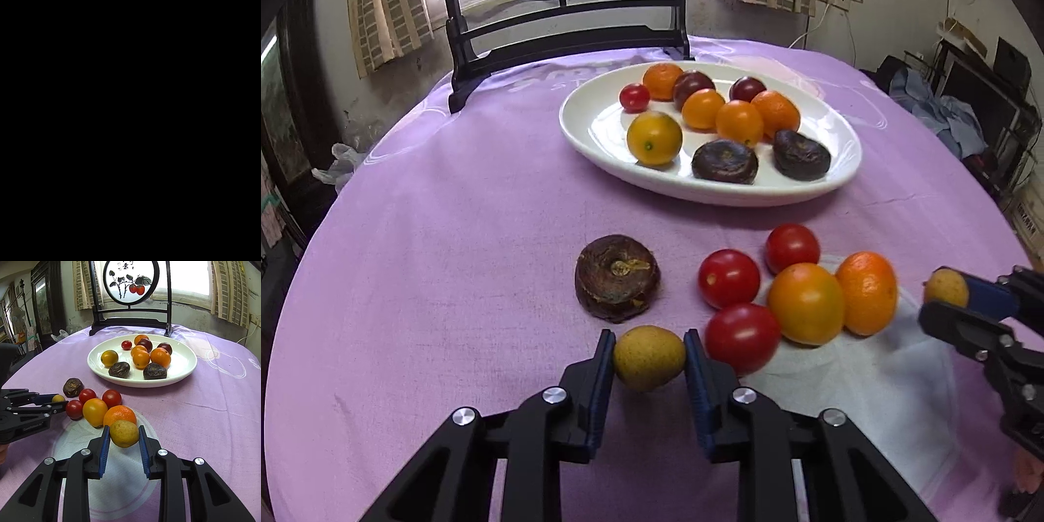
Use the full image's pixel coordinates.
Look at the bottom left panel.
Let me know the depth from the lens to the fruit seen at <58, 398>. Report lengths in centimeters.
Roughly 19.0 centimeters
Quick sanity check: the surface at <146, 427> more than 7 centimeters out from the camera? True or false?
True
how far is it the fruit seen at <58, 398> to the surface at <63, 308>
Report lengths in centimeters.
Roughly 165.2 centimeters
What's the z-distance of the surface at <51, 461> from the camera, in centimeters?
Roughly 5.7 centimeters
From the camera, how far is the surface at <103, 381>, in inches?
Roughly 9.8 inches
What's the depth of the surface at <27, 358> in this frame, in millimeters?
Roughly 1373 millimeters
